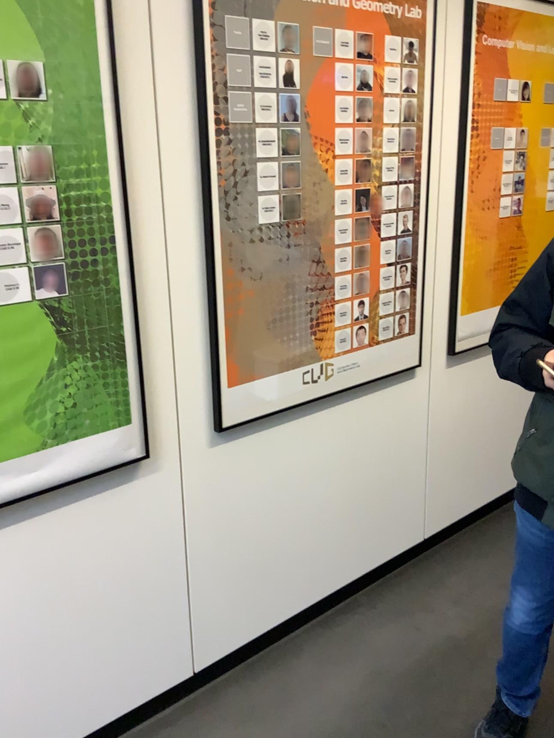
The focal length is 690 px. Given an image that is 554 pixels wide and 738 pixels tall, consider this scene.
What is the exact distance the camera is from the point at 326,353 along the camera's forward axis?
2.18 metres

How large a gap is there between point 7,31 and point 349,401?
4.84 feet

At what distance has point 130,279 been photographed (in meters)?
1.71

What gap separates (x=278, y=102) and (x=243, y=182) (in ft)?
0.81

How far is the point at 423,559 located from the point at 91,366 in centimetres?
172

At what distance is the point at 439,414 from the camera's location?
2.70m

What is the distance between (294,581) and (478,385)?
115 centimetres

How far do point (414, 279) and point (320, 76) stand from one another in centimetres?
81

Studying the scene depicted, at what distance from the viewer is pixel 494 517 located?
3.13 meters

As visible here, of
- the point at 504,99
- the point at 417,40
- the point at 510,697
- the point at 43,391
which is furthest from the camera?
the point at 504,99

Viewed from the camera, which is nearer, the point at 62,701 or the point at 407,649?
the point at 62,701

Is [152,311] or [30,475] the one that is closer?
[30,475]

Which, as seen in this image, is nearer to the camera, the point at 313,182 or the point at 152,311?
the point at 152,311

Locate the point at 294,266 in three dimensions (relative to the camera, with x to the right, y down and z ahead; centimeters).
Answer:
(5, -30, 201)

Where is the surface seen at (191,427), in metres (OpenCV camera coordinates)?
(-0.24, 0.16, 1.93)

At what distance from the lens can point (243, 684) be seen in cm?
219

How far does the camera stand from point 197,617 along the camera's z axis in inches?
83.2

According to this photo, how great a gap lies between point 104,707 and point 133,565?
1.36 feet

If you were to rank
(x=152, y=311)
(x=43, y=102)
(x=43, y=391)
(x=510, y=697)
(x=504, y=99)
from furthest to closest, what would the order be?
(x=504, y=99) → (x=510, y=697) → (x=152, y=311) → (x=43, y=391) → (x=43, y=102)

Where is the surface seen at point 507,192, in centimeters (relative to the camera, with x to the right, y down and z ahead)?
(89, -69, 263)

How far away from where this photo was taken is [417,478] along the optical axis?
2.72m

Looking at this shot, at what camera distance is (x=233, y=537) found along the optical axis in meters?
2.14

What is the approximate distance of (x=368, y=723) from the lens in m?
2.04
